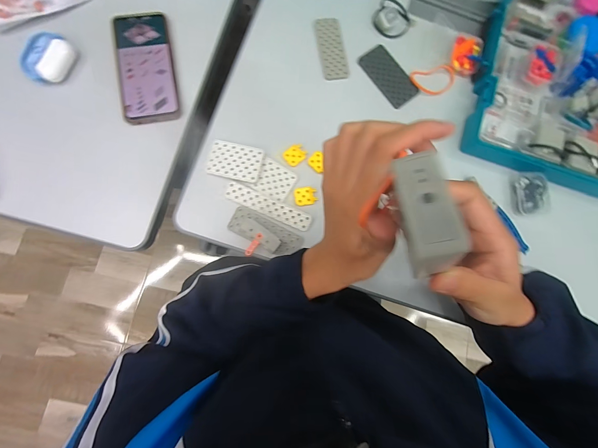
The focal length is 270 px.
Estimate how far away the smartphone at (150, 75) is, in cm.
37.3
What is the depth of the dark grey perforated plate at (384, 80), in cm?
40.9
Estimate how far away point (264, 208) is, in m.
0.365
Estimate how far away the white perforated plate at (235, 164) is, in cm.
37.1
